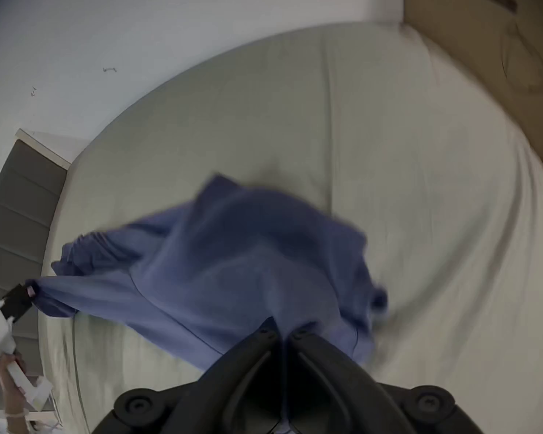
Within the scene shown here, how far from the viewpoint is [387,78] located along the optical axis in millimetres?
227

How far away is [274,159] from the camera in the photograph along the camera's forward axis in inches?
8.77

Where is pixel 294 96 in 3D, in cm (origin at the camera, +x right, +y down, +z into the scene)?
(3.0, -16.9, 25.9)

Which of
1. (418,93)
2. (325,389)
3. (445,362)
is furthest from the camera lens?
(418,93)

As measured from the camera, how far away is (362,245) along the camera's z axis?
156 millimetres

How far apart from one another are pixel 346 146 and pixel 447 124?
138mm

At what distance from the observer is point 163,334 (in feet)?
0.605

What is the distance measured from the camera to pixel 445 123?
0.571ft

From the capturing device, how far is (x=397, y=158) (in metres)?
0.178

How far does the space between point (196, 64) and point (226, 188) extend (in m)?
0.512

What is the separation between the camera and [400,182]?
0.549ft

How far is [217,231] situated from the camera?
0.185 metres

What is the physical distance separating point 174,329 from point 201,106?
349mm

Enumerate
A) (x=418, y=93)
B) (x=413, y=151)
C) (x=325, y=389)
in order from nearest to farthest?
(x=325, y=389) → (x=413, y=151) → (x=418, y=93)

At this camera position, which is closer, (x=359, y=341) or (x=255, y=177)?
(x=359, y=341)

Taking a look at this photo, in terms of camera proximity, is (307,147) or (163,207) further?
(163,207)

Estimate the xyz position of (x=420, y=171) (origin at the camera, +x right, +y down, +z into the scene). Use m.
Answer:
(0.143, -0.047, 0.164)

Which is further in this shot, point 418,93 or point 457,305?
point 418,93

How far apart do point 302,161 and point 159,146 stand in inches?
10.57

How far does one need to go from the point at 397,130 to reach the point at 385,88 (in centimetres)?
8.6

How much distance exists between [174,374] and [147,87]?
78.6 cm

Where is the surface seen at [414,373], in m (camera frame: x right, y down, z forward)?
(0.110, 0.119, 0.102)

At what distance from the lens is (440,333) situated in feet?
0.354
